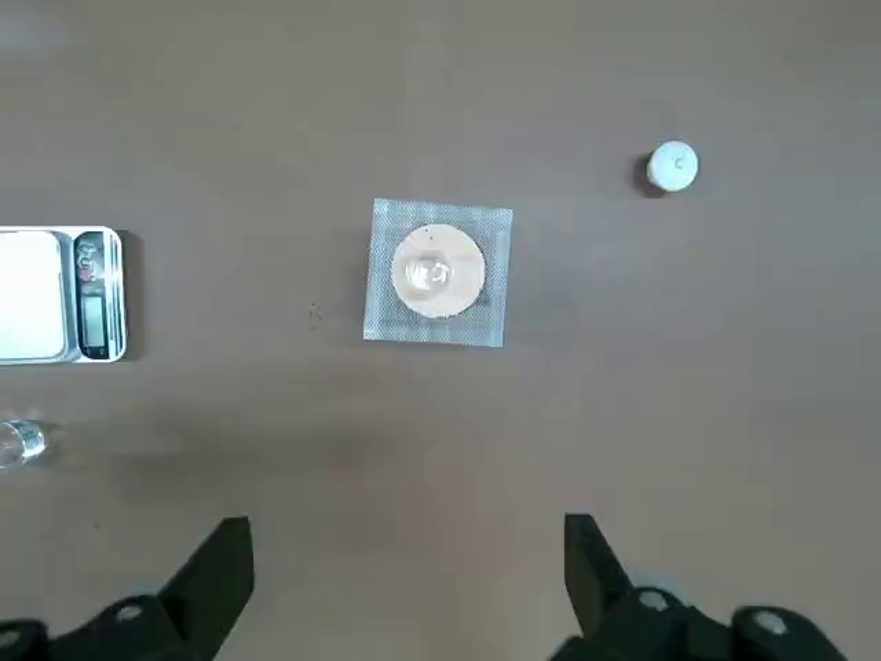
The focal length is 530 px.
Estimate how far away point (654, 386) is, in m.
0.615
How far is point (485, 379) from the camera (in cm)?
61.3
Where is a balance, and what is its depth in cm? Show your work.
Position in the image: (62, 296)
Edges: (61, 228), (63, 363)
Size in pixels = √((63 − 61)² + (363 − 228)²) = 135 px
True size ≈ 14.6 cm
Depth = focal length × true size ÷ size in pixels = 530 × 14.6 ÷ 135 = 57.3 cm
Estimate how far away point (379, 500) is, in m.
0.621
